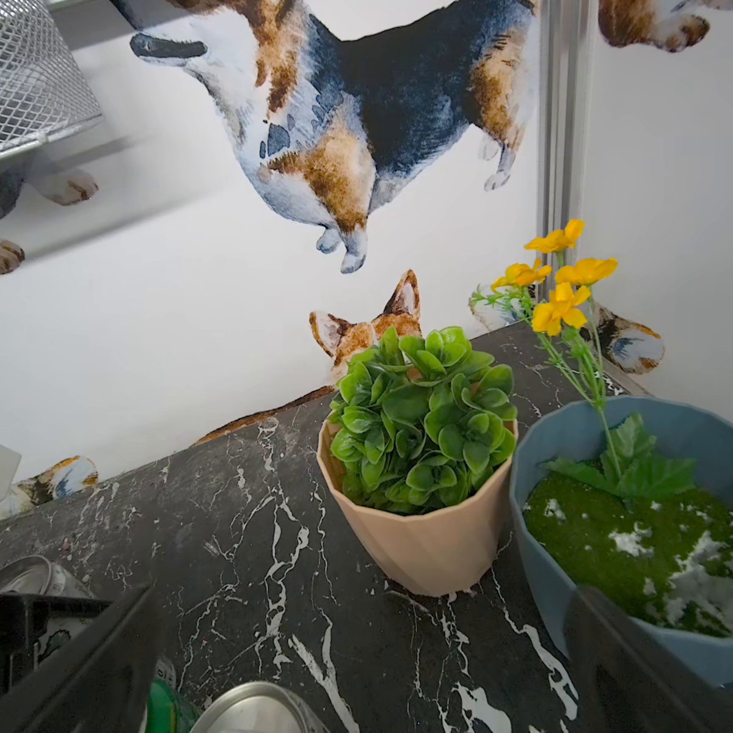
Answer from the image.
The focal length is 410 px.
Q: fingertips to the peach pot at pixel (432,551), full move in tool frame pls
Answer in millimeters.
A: 41 millimeters right, 119 millimeters down, 119 millimeters forward.
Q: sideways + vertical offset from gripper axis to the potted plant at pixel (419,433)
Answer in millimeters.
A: 32 millimeters right, 53 millimeters down.
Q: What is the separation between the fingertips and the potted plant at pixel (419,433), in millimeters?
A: Around 155 millimeters.
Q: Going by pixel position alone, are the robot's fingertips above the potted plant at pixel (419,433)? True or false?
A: False.
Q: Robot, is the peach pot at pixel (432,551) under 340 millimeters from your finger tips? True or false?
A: True.
